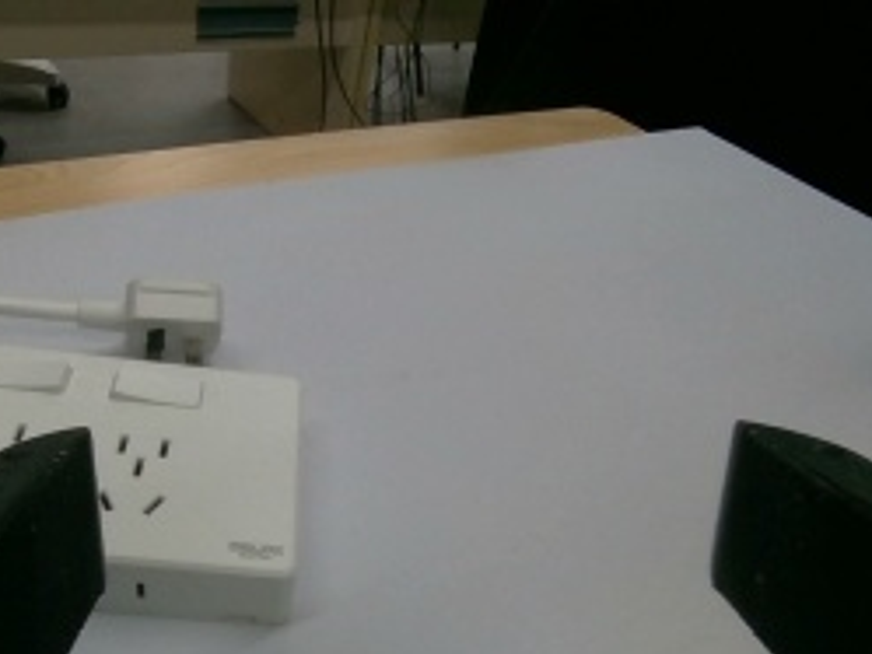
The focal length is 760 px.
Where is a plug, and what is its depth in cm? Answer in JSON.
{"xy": [173, 306], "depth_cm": 27.8}
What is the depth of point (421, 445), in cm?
29.2
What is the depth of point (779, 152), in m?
1.018
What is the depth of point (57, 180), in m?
0.442
